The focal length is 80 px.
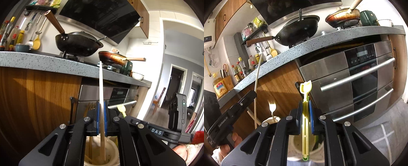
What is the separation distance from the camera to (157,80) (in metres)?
0.905

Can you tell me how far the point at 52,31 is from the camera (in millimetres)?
522

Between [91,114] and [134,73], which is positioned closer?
[91,114]

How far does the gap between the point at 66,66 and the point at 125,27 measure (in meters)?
0.997

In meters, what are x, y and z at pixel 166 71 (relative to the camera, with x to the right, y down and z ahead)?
(2.849, -0.583, 2.596)

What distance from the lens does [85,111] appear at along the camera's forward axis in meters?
0.363

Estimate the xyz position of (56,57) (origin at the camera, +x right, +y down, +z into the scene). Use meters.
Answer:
(-0.133, -0.077, 0.192)

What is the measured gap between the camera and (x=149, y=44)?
3.202ft

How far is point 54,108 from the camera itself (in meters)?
0.256

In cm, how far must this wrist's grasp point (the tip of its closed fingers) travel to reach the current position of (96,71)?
19.3

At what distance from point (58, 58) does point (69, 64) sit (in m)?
0.041

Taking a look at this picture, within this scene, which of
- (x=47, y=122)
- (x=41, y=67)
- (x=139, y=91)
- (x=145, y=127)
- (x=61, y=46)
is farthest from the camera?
(x=139, y=91)

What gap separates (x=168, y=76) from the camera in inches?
99.53

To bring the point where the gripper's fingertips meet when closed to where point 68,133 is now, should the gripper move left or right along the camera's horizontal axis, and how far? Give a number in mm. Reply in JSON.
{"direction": "left", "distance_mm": 33}

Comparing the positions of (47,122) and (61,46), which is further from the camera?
(61,46)

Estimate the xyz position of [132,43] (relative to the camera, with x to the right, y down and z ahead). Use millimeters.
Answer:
(550, -735, 1215)

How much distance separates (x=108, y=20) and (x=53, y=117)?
3.285ft

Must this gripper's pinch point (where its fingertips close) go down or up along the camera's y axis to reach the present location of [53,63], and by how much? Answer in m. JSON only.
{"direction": "up", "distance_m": 0.094}

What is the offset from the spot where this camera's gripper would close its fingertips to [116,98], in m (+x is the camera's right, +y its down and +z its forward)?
(0.096, 0.054, 0.375)

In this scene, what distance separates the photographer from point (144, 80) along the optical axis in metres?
1.037

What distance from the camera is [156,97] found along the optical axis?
110.90 inches

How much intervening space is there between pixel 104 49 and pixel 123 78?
0.719 metres

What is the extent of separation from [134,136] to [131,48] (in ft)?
4.755

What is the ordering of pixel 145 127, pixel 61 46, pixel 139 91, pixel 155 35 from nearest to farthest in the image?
pixel 145 127 → pixel 61 46 → pixel 139 91 → pixel 155 35

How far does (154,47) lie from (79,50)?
3.663 feet

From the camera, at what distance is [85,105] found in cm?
35.2
